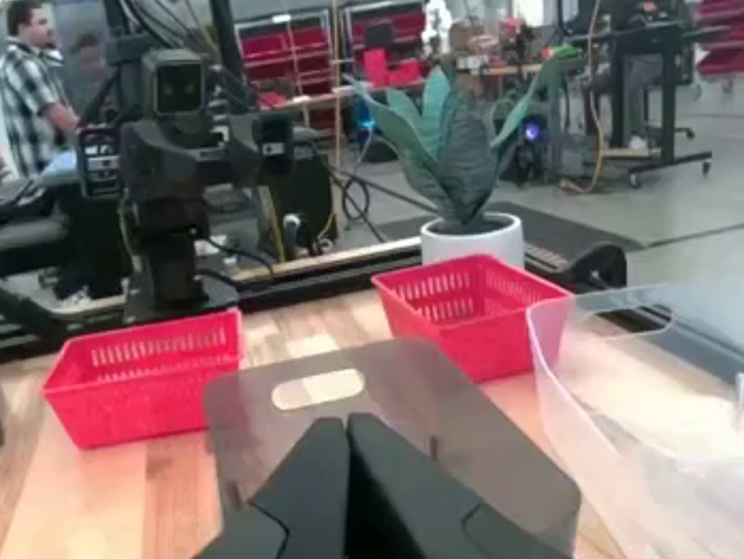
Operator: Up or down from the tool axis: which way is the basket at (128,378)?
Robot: down
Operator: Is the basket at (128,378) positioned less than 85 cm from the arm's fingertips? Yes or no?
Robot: yes
